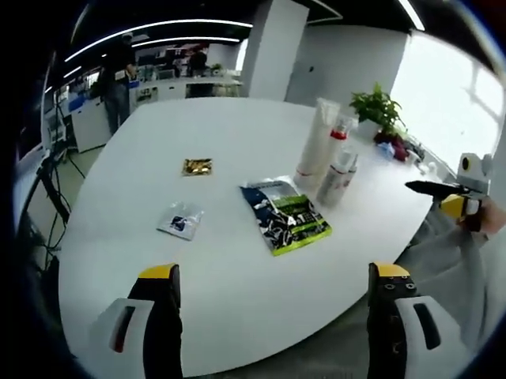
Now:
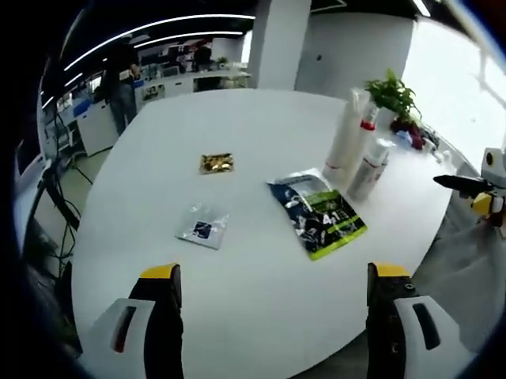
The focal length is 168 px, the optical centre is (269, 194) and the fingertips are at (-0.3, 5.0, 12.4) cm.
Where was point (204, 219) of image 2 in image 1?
[181, 214]
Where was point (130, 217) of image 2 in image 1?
[118, 211]
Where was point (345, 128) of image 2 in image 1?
[315, 137]
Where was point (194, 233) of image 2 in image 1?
[171, 225]
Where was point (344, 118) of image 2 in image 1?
[313, 128]
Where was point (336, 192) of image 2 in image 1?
[304, 197]
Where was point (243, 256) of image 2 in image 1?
[212, 248]
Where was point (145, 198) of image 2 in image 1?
[131, 194]
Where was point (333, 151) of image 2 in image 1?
[303, 160]
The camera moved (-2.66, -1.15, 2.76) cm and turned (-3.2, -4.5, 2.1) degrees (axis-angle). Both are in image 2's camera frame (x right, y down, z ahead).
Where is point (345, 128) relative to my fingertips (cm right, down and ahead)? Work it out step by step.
In image 1: (315, 137)
Lens distortion: too large to triangulate
Depth ≈ 23.5 cm
Right of the camera ≈ 12.4 cm
Down from the camera ≈ -10.7 cm
Offset = (right, down, depth) − fingertips = (12.4, -10.7, 23.5) − (-0.3, 5.0, 12.4) = (12.7, -15.7, 11.1) cm
Between the fingers? no
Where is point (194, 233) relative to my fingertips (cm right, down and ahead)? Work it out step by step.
In image 1: (171, 225)
Lens distortion: too large to triangulate
Depth ≈ 20.3 cm
Right of the camera ≈ -9.9 cm
Down from the camera ≈ 5.2 cm
Offset = (right, down, depth) − fingertips = (-9.9, 5.2, 20.3) − (-0.3, 5.0, 12.4) = (-9.6, 0.2, 7.9) cm
Between the fingers? no
